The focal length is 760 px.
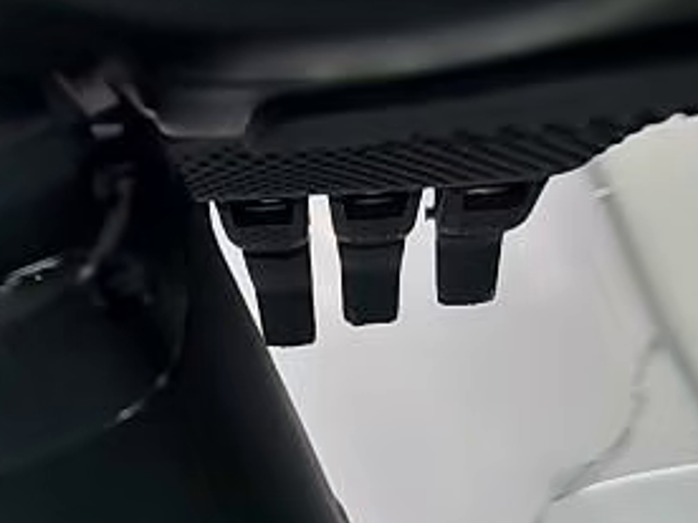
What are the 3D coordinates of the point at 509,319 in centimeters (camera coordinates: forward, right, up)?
(63.2, 12.8, -4.8)

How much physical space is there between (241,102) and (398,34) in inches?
0.47

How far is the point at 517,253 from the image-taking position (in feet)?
2.120

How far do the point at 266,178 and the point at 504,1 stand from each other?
3.7 cm

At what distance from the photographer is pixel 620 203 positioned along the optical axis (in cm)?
62.6

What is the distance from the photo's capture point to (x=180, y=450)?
0.192 feet

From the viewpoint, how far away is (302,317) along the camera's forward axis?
0.177 meters

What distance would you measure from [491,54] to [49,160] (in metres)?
0.032

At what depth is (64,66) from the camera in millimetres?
54

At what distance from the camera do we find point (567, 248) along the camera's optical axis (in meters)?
0.634

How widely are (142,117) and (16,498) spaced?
0.031 meters

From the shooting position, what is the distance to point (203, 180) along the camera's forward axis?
0.082m

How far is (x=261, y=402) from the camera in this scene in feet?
0.212

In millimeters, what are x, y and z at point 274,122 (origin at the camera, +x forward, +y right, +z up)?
(59, -6, 10)

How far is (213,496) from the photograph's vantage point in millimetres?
60

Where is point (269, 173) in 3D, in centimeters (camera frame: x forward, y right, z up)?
(8.3, -0.9, 0.9)

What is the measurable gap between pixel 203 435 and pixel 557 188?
2.036 feet

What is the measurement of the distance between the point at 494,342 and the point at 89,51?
0.598m
